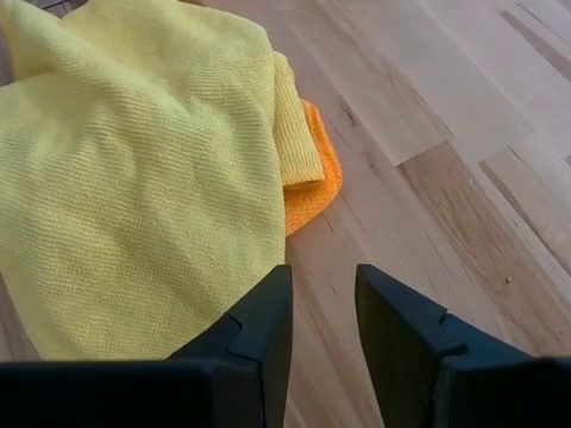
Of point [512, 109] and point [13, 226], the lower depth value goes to point [13, 226].
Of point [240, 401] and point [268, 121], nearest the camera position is point [240, 401].
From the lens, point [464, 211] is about 22 centimetres away.
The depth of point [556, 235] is 21 centimetres.
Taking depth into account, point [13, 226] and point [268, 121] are 12 centimetres apart.
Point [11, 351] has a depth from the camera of 20 centimetres.
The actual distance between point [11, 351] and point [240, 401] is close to 21 centimetres.
